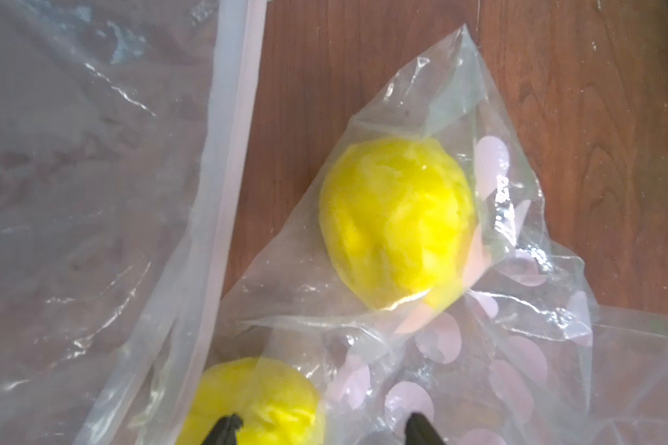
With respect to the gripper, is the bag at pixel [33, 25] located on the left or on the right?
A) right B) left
B)
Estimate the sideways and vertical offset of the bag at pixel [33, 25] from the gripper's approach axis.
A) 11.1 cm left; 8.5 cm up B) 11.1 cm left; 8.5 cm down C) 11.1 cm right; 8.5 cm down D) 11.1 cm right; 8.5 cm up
A)
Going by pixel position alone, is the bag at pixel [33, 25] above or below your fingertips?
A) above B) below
A)
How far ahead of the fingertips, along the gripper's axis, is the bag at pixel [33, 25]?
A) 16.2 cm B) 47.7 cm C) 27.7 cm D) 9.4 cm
D)
